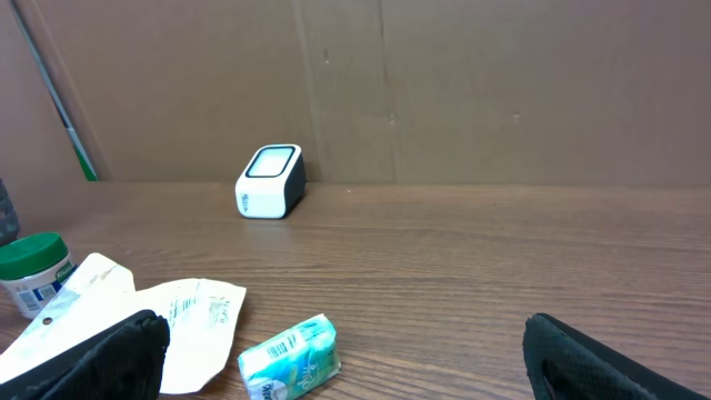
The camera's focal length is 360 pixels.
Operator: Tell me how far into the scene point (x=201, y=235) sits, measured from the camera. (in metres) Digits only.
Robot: 0.569
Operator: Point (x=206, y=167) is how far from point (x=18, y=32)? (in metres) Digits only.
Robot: 0.583
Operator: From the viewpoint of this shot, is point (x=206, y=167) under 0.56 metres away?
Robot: No.
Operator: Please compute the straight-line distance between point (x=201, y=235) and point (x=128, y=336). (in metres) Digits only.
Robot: 0.527
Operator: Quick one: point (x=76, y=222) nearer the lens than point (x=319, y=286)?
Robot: No.
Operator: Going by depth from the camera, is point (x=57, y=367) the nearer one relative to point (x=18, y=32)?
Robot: Yes.
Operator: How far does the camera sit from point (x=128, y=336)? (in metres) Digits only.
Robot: 0.079
